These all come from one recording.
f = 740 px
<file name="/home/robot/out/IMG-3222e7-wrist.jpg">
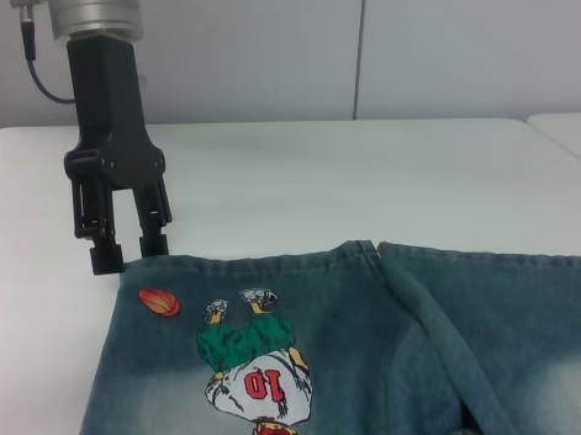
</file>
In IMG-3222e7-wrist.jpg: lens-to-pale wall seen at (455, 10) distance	82.1 centimetres
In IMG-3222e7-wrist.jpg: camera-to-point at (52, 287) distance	51.9 centimetres
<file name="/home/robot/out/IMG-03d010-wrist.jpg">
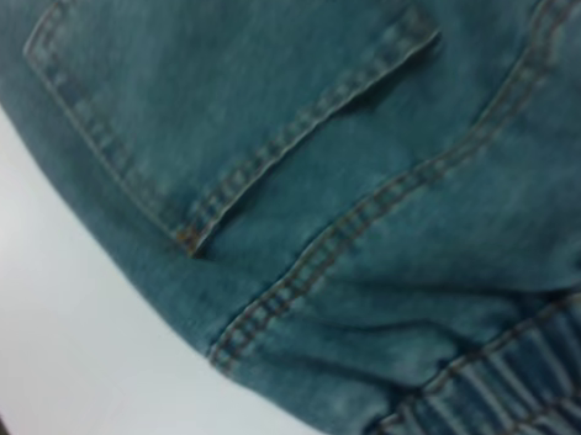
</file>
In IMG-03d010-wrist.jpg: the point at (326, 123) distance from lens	25.8 centimetres
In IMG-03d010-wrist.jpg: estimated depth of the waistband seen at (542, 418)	21.9 centimetres
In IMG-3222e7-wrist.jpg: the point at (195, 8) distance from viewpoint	78.4 centimetres
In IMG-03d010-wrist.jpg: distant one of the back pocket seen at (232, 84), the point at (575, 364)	the back pocket seen at (232, 84)
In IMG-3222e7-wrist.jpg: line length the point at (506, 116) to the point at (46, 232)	55.4 centimetres
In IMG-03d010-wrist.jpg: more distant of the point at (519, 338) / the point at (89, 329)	the point at (89, 329)
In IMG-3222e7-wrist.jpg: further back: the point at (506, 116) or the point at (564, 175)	the point at (506, 116)
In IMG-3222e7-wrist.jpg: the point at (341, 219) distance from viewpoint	62.1 centimetres
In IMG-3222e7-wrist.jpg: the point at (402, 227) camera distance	60.8 centimetres
